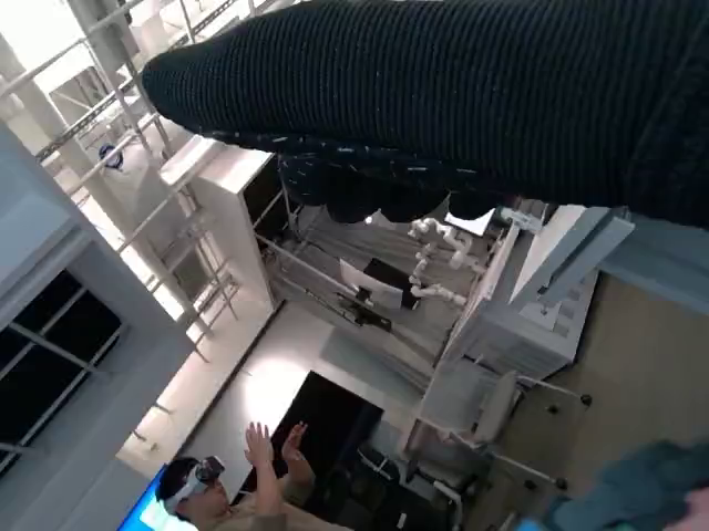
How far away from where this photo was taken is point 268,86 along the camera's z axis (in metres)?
0.075

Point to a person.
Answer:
(211, 503)

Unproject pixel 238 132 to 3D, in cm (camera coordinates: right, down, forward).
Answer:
(-2.1, -2.4, 8.2)

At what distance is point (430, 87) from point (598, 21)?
0.022 m

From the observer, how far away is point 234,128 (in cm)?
8.1

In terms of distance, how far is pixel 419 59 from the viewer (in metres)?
0.065

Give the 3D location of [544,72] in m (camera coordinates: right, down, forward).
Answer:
(0.026, -0.026, 0.060)

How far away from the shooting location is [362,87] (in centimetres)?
6.9

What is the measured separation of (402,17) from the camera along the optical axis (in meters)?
0.067

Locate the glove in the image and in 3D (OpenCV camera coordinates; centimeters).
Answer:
(466,100), at (1.6, -2.4, 6.4)

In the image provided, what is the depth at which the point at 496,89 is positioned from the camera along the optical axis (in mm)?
62

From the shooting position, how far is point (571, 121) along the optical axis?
60 mm

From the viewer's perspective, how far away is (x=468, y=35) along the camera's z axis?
2.48 inches

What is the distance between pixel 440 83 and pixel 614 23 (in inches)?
0.88

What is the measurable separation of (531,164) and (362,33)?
0.032 metres
